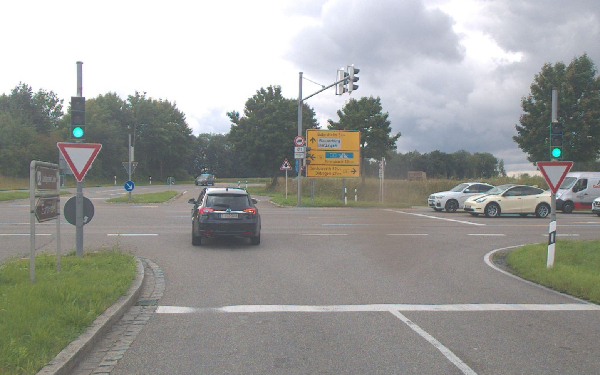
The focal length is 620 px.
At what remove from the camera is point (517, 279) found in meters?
11.5

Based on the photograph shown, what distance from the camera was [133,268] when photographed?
10.9 meters

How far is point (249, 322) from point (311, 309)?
3.87ft

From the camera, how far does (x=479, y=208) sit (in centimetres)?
3083

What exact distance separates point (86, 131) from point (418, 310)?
222ft

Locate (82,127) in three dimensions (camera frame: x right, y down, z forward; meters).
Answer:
(-24.70, -6.52, 71.26)

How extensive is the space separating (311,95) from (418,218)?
32.9 ft

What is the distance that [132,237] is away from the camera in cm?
1840

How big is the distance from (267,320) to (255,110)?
61.0m

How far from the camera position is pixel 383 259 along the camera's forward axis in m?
14.3

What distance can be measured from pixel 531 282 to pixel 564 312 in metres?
3.05

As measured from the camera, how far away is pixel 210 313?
801 cm

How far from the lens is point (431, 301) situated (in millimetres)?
9000

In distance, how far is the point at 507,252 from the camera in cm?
1637

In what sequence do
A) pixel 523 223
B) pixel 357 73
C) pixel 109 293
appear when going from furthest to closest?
pixel 357 73 > pixel 523 223 > pixel 109 293

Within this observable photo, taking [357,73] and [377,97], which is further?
[377,97]

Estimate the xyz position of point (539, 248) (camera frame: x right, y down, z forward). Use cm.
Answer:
(605, 146, 1558)

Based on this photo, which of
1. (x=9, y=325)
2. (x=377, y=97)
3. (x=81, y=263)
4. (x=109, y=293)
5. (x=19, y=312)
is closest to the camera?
(x=9, y=325)

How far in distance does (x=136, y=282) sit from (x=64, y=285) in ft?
4.69

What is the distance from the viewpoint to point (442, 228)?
23.4 meters

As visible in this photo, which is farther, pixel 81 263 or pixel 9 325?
pixel 81 263

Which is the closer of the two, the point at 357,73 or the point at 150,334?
the point at 150,334

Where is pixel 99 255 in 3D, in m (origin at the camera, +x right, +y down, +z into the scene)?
(-4.26, 1.37, 13.29)
